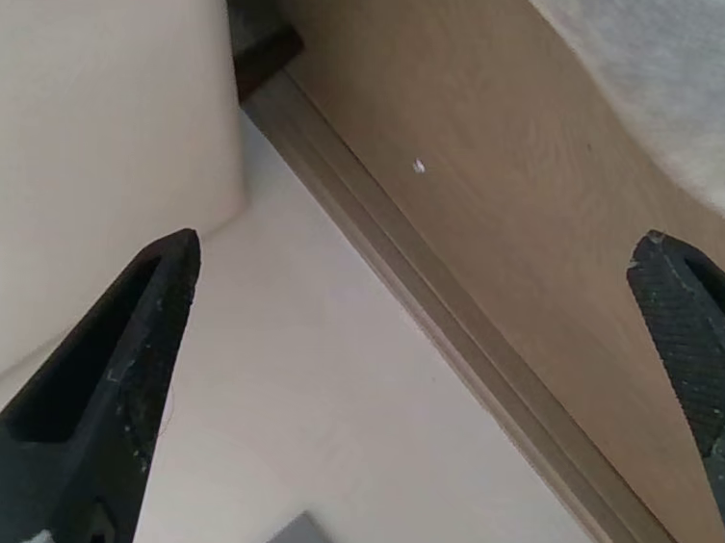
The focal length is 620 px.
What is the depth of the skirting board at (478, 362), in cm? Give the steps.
Actual size ≈ 6.7 cm
Edge pixels: (461, 377), (504, 341)
Apparent size = √((504 − 461)² + (377 − 341)²) = 56 px
Depth = focal length × actual size ÷ apparent size = 620 × 6.7 ÷ 56 = 74.2 cm
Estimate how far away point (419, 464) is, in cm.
70.5
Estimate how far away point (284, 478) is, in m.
0.688
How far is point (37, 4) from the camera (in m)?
0.321
